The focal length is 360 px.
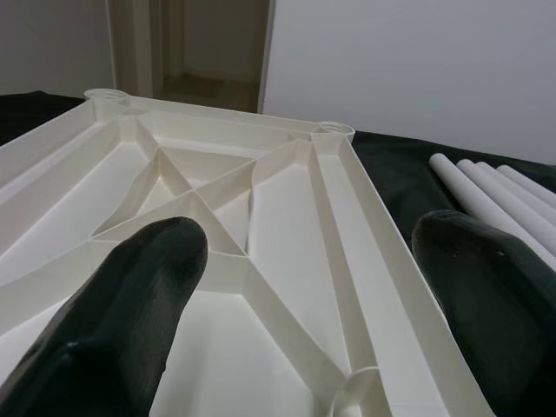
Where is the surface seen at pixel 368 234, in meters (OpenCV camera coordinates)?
(0.063, 0.019, 0.254)

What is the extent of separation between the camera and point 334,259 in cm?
23.8

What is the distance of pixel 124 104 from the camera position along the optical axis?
1.183 feet

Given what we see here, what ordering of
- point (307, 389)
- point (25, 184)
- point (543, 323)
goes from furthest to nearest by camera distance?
point (25, 184) > point (307, 389) > point (543, 323)

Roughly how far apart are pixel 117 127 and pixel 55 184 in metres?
0.114

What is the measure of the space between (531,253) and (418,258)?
35 mm

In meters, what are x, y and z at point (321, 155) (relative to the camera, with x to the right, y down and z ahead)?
(0.045, -0.059, 0.389)

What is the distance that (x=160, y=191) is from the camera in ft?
0.955

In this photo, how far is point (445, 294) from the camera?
0.286ft

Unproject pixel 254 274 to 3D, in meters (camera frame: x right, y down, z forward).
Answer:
(-0.015, 0.037, 0.202)

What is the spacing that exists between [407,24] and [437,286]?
1.844 feet

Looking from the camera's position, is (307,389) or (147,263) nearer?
(147,263)

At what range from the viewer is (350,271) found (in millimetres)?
217

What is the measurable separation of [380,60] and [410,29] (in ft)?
0.197

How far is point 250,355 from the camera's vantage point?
18.1 centimetres

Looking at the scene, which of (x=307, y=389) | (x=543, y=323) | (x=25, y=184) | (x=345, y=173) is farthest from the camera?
(x=345, y=173)

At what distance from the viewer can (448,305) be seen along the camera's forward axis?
86 millimetres

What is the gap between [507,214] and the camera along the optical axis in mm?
358

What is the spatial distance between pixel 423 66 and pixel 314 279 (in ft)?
1.598

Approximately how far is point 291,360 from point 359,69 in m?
0.512

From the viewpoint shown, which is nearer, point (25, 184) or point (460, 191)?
point (25, 184)

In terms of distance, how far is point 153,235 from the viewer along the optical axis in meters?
0.080

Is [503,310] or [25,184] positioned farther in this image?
[25,184]
